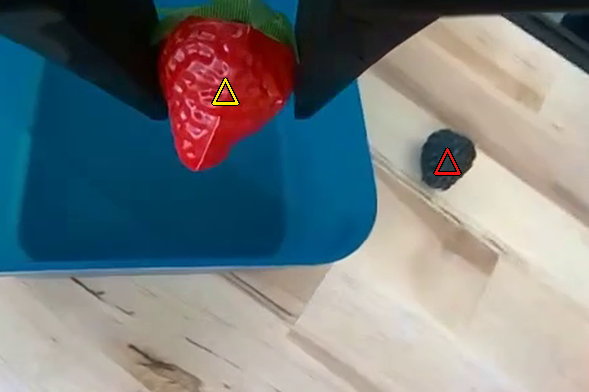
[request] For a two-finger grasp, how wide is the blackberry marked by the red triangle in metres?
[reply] roughly 0.028 meters
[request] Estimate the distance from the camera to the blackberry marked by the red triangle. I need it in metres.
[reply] roughly 0.186 meters
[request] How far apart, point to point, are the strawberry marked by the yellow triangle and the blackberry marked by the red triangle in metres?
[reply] roughly 0.135 meters
